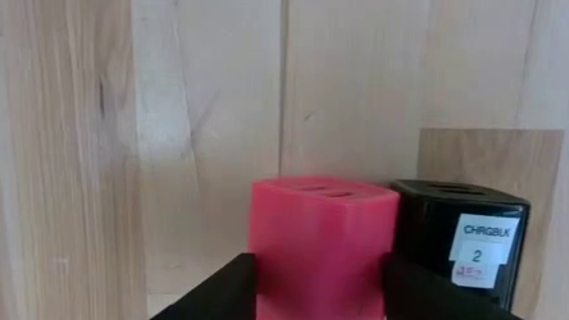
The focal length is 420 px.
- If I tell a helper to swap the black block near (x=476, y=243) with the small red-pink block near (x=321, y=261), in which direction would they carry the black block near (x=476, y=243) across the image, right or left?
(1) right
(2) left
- (2) left
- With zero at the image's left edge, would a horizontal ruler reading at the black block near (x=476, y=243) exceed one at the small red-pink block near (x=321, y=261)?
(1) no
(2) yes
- (2) yes
